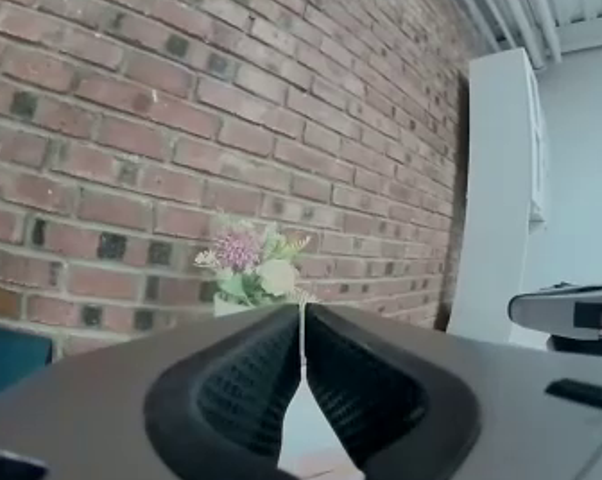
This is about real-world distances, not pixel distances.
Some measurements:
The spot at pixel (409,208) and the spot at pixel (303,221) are 45 cm apart.
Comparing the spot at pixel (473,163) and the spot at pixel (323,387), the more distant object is the spot at pixel (473,163).
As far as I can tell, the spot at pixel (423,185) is 92 cm from the camera.
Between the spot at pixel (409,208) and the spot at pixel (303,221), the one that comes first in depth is the spot at pixel (303,221).
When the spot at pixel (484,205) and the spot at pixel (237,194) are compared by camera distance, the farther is the spot at pixel (484,205).
